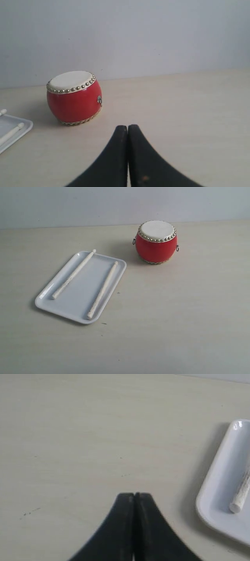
What's the z-distance of the tray near (215,506) from the camera?
364mm
What's the z-distance of the spot at pixel (34,556) from the camera?
296mm
What's the z-distance of the spot at pixel (184,471) from the camera?
406mm
What's the z-distance of the spot at pixel (238,418) from the camera?
533mm
What's the z-distance of the spot at pixel (128,392) from the camera?
566mm
What's the z-distance of the spot at pixel (11,404) from the camera?
493mm
Work out how far the spot at pixel (33,417) is from the camera's viewpoint.
469mm
Depth to the spot at pixel (231,545), please.
325mm
